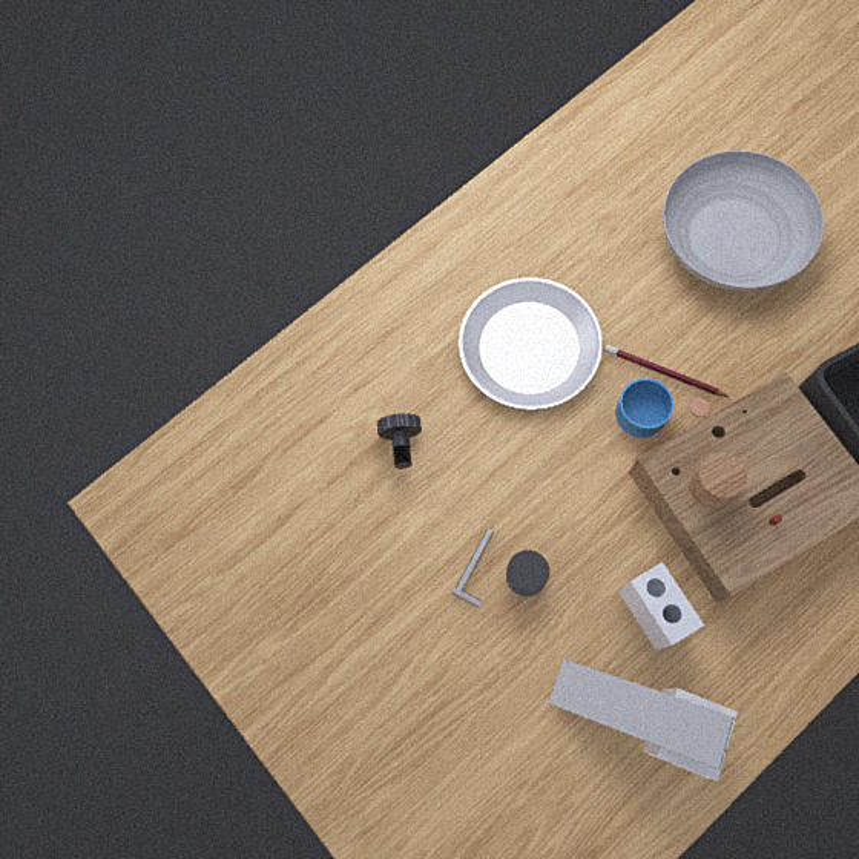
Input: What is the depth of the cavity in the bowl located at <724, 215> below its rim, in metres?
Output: 0.041m
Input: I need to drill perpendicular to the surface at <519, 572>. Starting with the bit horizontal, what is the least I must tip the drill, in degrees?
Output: 90 degrees
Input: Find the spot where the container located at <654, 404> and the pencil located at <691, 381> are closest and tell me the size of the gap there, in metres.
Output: 0.023m
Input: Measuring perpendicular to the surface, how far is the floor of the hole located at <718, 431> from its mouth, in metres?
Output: 0.022m
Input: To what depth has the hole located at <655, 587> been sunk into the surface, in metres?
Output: 0.022m
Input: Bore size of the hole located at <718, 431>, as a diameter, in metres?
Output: 0.013m
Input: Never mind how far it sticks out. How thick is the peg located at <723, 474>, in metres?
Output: 0.045m
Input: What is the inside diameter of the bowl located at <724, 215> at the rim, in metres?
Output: 0.173m
